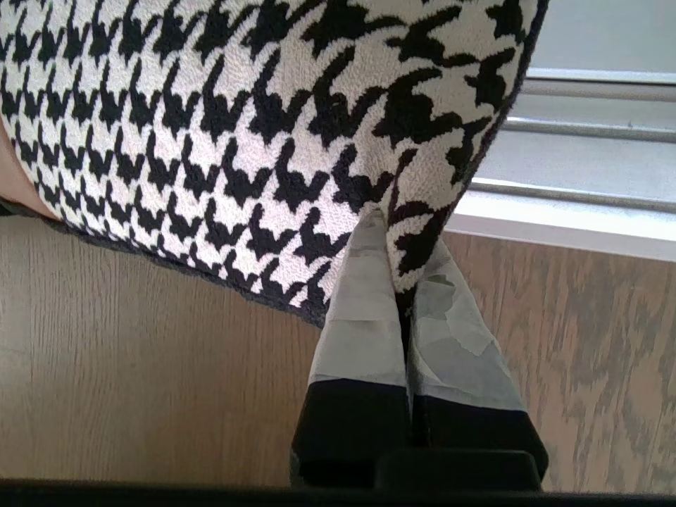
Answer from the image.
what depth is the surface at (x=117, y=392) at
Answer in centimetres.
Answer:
49.4
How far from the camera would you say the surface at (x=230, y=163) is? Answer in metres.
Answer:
0.159
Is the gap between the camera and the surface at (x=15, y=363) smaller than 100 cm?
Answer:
yep
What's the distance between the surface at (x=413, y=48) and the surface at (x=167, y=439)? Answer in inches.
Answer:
18.8
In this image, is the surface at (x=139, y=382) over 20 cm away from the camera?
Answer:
yep
